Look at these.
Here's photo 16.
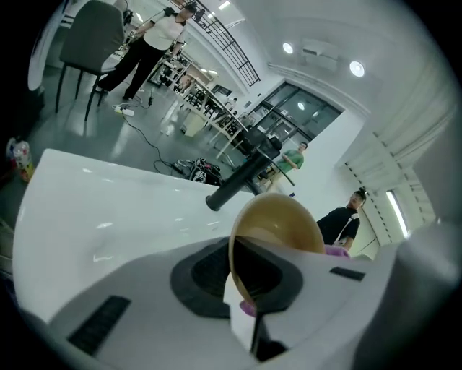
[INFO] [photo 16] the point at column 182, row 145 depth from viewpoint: 4.3 feet
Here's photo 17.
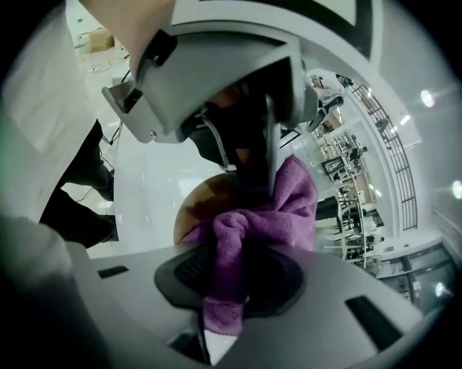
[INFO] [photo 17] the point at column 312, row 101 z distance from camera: 2.2 feet
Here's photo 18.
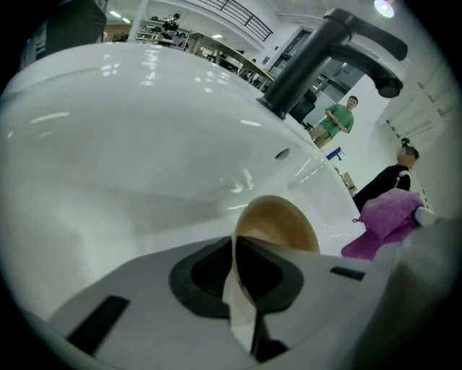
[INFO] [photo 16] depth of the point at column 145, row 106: 3.8 feet
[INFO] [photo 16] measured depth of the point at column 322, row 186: 9.2 feet
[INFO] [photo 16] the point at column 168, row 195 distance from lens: 0.6 feet
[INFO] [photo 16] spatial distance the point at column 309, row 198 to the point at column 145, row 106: 14.6 feet
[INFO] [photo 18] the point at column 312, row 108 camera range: 4.8 feet
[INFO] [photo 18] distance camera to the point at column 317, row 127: 4.9 feet
